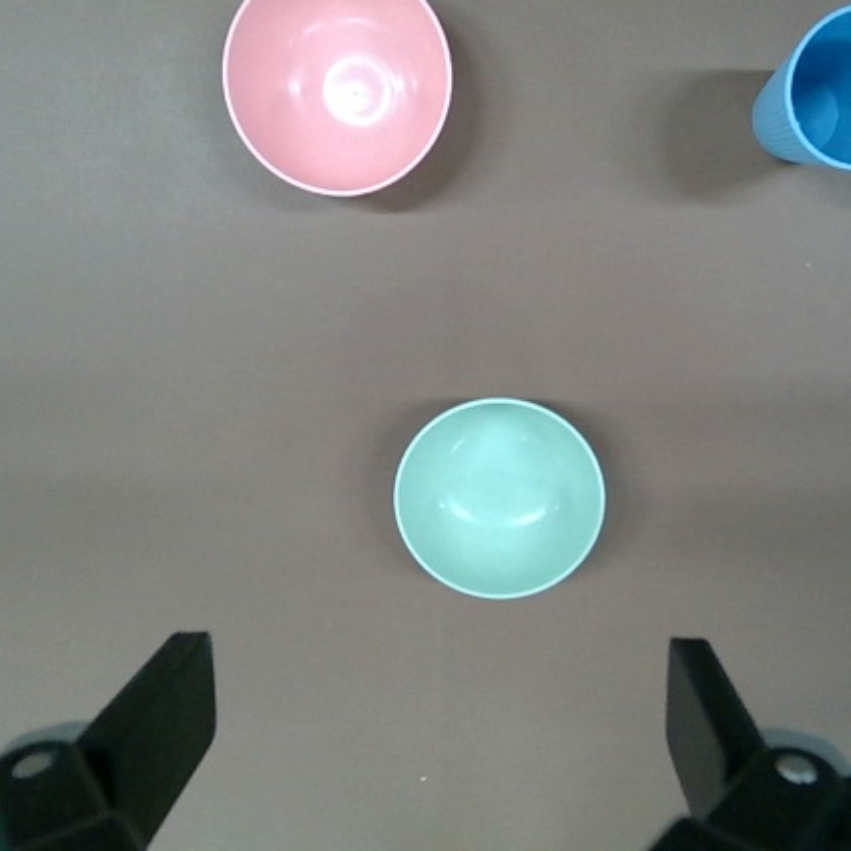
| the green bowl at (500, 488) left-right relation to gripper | right |
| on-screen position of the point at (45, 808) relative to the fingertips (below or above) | below |
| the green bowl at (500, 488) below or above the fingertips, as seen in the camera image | above |
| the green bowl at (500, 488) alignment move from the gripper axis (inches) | 1 to the right, then 3 down |
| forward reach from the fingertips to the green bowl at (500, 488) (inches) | 15 |
